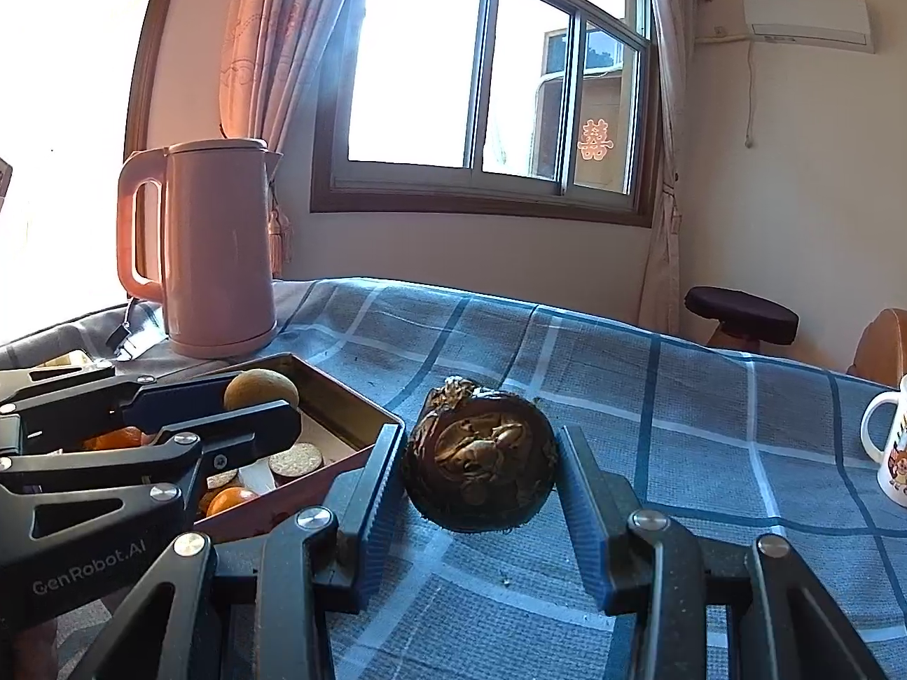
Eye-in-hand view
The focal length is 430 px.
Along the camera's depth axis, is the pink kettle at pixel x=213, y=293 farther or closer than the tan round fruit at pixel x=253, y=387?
farther

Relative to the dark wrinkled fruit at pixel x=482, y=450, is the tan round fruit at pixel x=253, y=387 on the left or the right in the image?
left

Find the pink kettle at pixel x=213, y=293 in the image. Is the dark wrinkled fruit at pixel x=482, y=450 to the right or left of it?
right

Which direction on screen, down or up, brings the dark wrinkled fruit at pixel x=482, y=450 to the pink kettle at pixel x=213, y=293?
up

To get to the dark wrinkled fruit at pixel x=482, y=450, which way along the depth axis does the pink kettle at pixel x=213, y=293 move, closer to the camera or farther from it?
closer

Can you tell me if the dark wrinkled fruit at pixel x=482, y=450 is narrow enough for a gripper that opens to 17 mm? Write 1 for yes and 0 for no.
0

